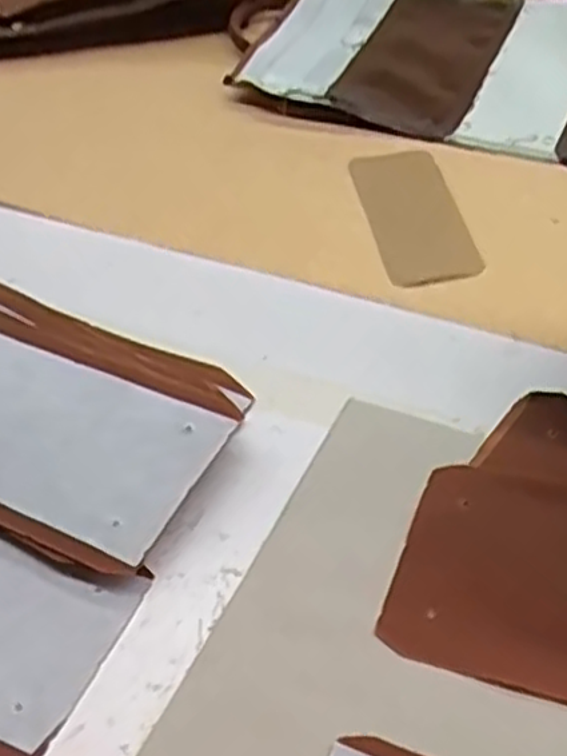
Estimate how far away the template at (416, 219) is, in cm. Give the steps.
Edges: (394, 153), (442, 283)
Real size ≈ 10.9 cm
Apparent size = √((442 - 394)² + (283 - 153)²) = 139 px
Focal length ≈ 850 px
Distance from the camera = focal length · real size / apparent size = 850 · 10.9 / 139 = 66.7 cm
